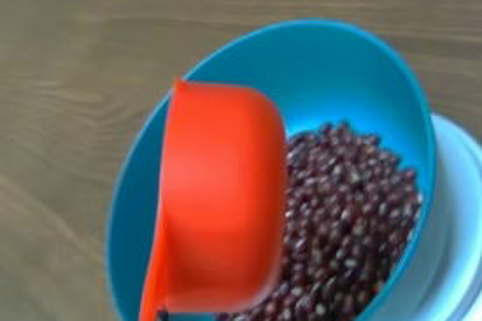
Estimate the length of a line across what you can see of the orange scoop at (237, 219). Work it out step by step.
Physical span ~ 3.0 cm
Endpoints: (159, 209), (282, 226)
Span in the image = sqrt((282 - 159)**2 + (226 - 209)**2) = 124 px
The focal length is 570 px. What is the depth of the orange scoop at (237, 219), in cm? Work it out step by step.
Distance = focal length * physical span / span in the image = 570 * 3.0 / 124 = 13.8 cm
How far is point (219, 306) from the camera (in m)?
0.140
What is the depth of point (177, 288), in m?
0.134
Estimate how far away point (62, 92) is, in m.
0.624
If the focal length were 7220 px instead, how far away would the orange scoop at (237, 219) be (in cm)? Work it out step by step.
Distance = focal length * physical span / span in the image = 7220 * 3.0 / 124 = 174.7 cm
